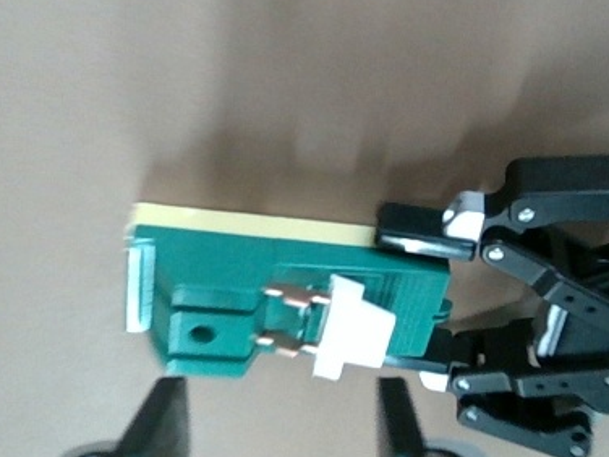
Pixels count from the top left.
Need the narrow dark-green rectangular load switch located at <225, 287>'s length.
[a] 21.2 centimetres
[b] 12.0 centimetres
[b] 12.0 centimetres
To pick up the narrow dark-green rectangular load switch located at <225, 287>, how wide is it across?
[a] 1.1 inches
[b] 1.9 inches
[b] 1.9 inches
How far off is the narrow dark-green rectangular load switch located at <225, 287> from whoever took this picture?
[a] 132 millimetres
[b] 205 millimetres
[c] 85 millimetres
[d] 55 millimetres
[b] 205 millimetres
